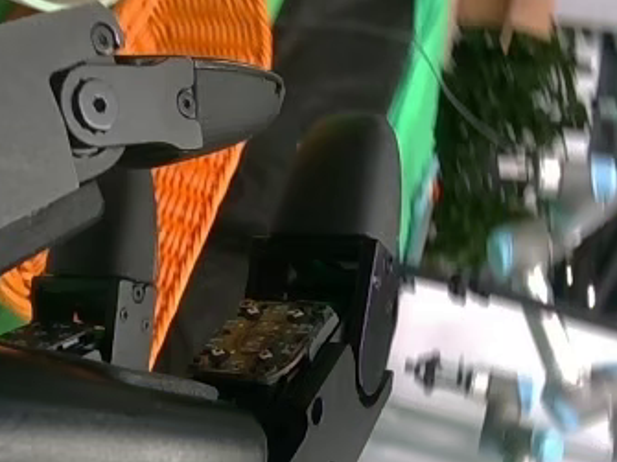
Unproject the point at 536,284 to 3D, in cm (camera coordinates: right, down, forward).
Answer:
(54.1, 12.8, 171.8)

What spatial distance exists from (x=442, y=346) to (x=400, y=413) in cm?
46.5

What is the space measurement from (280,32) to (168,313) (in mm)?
868

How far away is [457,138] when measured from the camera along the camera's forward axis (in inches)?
176.73

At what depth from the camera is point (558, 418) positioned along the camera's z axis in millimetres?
1716

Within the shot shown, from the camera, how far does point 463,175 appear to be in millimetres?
4401

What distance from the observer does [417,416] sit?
1654 mm

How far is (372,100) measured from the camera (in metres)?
1.144

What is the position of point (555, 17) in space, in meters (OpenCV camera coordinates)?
(0.925, -0.802, 2.753)

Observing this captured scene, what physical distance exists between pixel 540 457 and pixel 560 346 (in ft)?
1.313

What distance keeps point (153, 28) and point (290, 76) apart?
681 mm

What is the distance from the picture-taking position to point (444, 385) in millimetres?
1564

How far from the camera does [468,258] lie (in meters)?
4.249

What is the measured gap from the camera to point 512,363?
204.6 cm

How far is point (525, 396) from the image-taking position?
1532mm

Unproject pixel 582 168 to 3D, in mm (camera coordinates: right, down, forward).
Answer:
(499, -113, 1328)
